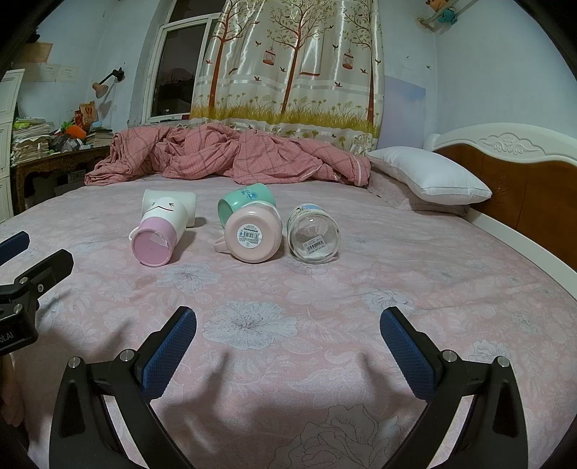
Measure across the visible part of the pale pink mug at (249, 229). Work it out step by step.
Physical size ≈ 8.2 cm
Edge pixels: (226, 221), (281, 241)
Size in the image = √((281 - 226)² + (241 - 221)²) = 59 px
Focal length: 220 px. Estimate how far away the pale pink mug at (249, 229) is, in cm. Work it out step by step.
Depth = focal length × physical size / size in the image = 220 × 8.2 / 59 = 30.6 cm
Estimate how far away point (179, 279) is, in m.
0.248
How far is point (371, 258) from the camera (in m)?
0.359
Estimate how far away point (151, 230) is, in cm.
25.2
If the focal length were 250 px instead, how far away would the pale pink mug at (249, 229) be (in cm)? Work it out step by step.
Depth = focal length × physical size / size in the image = 250 × 8.2 / 59 = 34.7 cm
